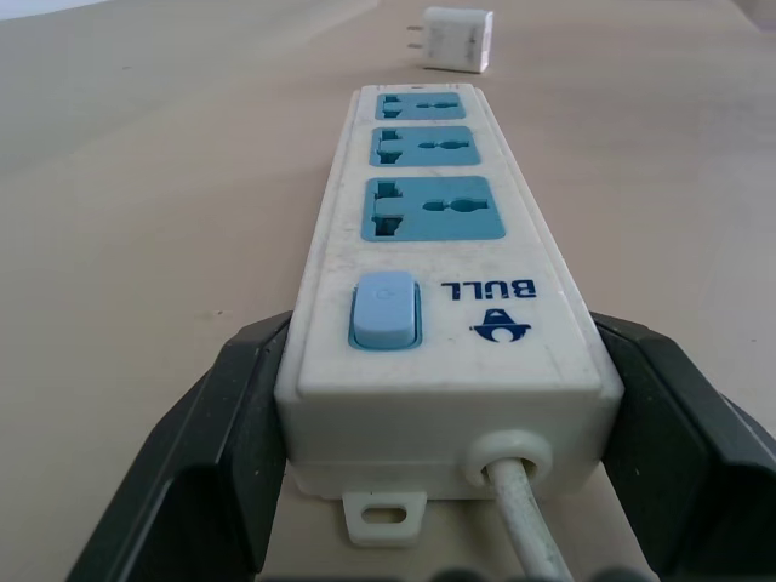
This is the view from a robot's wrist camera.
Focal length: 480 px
Camera distance of the blue switch @ x=386, y=303?
A) 2.0 centimeters
B) 5.2 centimeters
C) 3.3 centimeters
D) 8.3 centimeters
D
Not the length, the width: how wide is the blue switch @ x=386, y=303?
1.1 centimeters
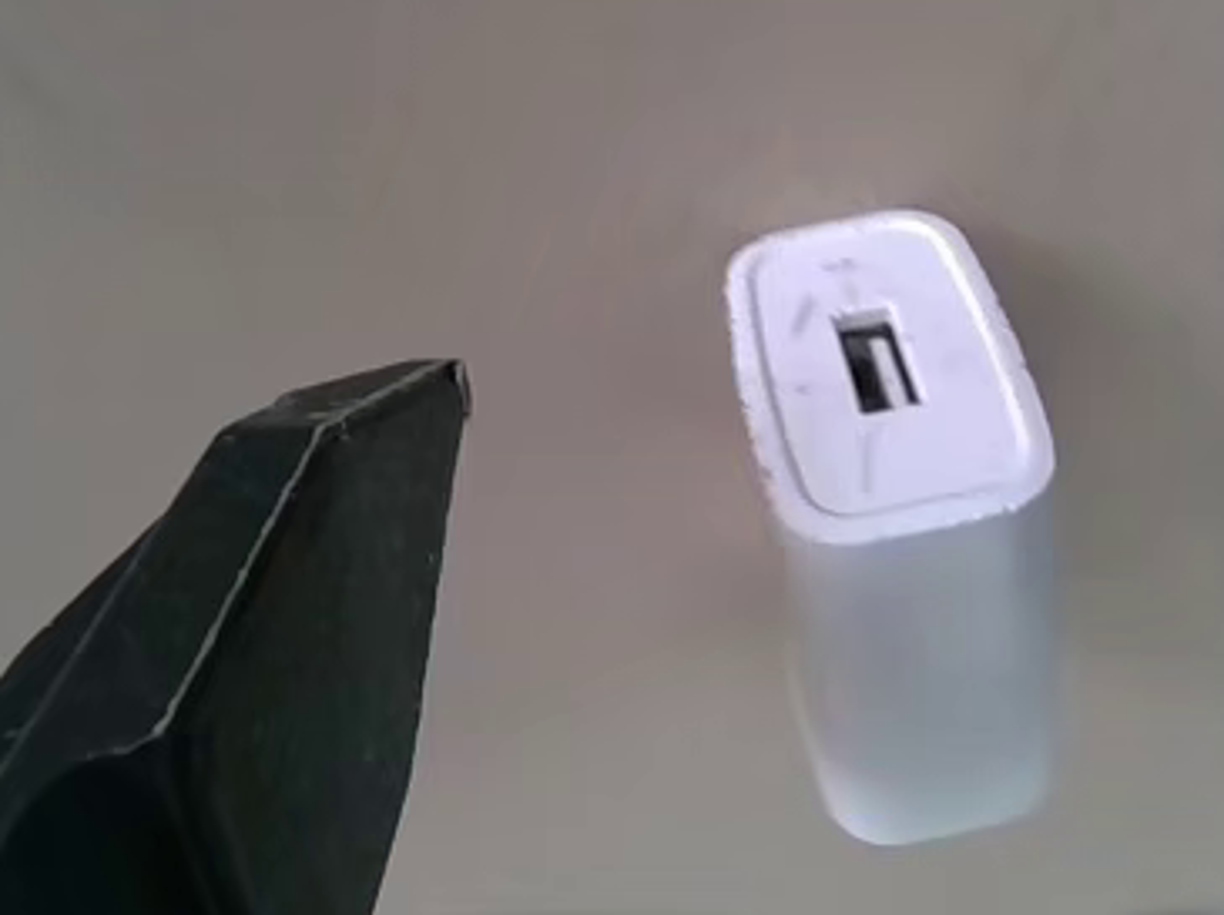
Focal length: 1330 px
Camera distance of the white charger @ x=900, y=437?
A) 19.5 centimeters
B) 10.2 centimeters
B
Not the length, the width: how wide is the white charger @ x=900, y=437?
1.9 centimeters
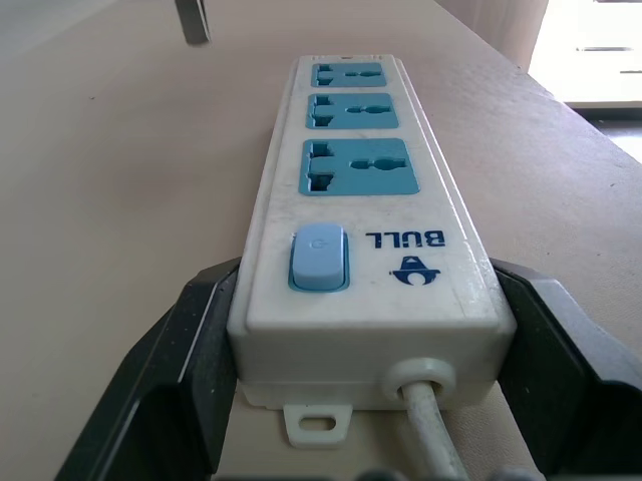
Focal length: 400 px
Camera distance of the blue switch @ x=319, y=261?
A) 14.2 centimeters
B) 8.3 centimeters
B
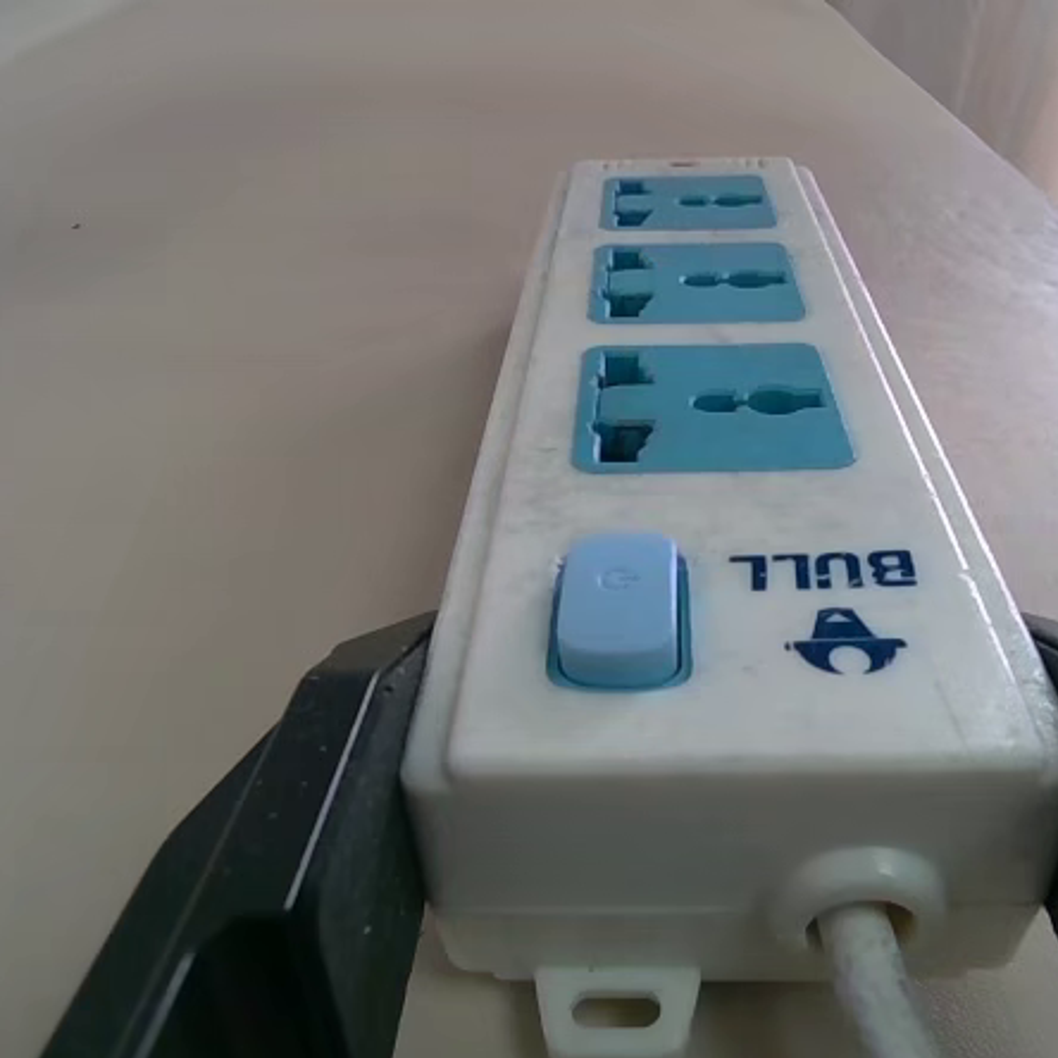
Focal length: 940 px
Camera distance of the power strip @ x=737, y=701?
A) 7.9 centimeters
B) 3.8 centimeters
C) 1.8 centimeters
A
